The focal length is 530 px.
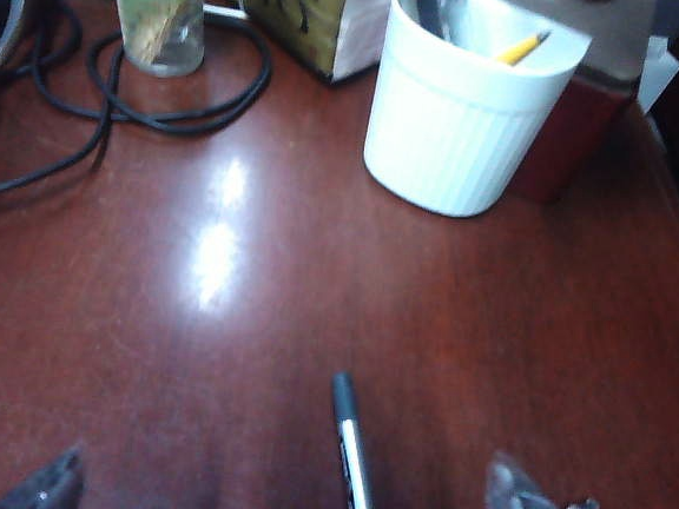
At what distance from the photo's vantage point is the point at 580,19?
0.271m

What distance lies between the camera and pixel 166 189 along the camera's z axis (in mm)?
288

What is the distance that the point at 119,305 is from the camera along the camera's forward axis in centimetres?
24.6

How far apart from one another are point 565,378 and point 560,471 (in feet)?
0.146

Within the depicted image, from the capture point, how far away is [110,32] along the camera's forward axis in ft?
1.171

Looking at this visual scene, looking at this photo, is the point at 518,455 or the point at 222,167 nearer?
the point at 518,455

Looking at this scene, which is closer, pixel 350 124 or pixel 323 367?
pixel 323 367

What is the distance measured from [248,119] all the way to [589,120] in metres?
0.190

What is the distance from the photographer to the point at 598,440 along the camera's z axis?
23.9cm

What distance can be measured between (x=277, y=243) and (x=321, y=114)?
0.105m

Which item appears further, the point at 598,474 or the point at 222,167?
the point at 222,167

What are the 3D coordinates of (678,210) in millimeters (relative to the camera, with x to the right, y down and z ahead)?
(210, -27, 334)

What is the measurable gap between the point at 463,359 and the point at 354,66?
7.93 inches

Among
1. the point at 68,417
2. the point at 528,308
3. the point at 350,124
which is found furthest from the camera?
the point at 350,124

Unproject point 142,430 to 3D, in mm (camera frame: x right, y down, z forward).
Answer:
(-80, 71, 215)

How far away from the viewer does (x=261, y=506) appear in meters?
0.205

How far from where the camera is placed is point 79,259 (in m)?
0.257

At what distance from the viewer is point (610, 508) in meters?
0.222

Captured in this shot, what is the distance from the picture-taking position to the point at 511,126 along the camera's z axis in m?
0.247

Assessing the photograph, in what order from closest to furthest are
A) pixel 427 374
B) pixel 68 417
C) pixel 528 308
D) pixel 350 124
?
pixel 68 417, pixel 427 374, pixel 528 308, pixel 350 124

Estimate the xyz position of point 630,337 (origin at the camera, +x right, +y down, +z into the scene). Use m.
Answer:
(0.148, 0.042, 0.273)

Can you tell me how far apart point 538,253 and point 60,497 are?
267 mm

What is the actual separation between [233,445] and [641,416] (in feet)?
0.609
